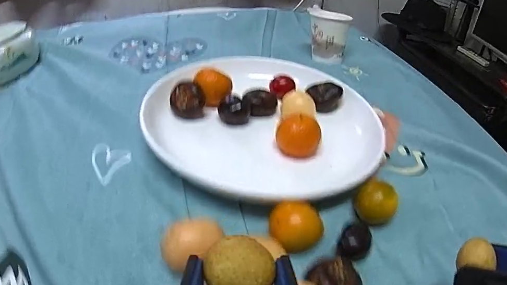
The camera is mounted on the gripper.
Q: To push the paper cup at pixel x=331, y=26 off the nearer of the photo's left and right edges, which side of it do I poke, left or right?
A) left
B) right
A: A) left
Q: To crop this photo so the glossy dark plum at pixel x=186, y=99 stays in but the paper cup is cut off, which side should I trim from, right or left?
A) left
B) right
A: B) right
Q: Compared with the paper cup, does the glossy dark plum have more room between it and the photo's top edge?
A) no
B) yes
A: B) yes
